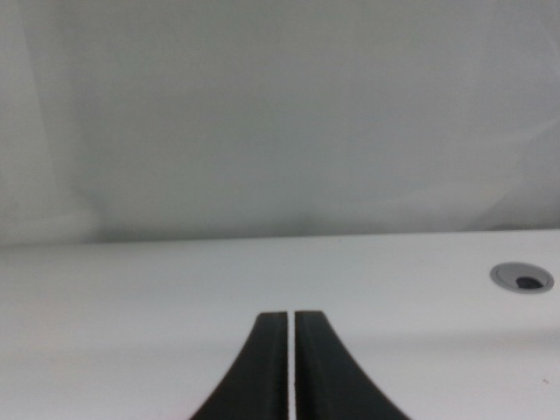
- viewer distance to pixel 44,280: 563 mm.
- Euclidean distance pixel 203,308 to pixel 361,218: 233 mm.
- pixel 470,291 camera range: 507 mm.
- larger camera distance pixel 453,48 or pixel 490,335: Pixel 453,48.
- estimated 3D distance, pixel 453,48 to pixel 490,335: 298 mm.
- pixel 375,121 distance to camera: 587 mm.
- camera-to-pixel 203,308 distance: 500 mm.
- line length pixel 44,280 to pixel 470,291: 438 mm.
